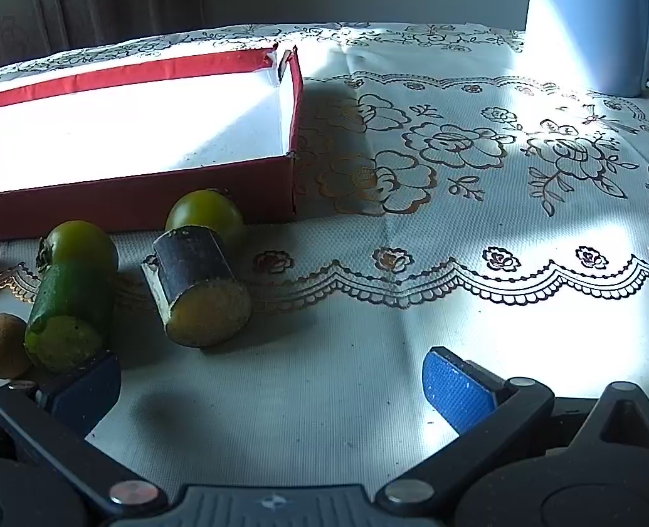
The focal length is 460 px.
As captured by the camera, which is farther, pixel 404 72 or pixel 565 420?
pixel 404 72

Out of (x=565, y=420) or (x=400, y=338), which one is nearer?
(x=565, y=420)

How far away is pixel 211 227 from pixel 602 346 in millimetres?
170

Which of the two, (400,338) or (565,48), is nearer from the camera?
(400,338)

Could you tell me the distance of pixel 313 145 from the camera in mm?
294

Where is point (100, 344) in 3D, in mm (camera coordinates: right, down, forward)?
(-81, 31, 157)

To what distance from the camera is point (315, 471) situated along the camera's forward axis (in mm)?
134

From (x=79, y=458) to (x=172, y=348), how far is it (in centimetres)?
11.1

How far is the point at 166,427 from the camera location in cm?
14.4

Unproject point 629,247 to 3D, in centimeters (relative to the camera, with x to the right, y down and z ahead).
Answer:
(16.6, -0.7, 21.5)

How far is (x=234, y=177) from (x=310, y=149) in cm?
9.3

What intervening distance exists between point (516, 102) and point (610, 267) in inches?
8.41

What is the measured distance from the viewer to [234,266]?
0.207 m

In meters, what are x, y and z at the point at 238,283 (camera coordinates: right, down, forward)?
(-0.030, 0.007, 0.162)

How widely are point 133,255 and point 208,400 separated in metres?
0.094

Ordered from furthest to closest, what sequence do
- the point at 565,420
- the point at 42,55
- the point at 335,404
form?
the point at 42,55 > the point at 335,404 > the point at 565,420

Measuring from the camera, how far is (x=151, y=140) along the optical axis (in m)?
0.305

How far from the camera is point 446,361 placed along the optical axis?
0.401 ft

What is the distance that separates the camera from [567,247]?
0.713ft

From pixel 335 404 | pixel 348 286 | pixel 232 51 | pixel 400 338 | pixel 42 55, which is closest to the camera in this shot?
pixel 335 404

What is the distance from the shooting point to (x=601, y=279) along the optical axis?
7.85 inches

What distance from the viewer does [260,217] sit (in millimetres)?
226

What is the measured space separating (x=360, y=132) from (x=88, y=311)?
8.53 inches
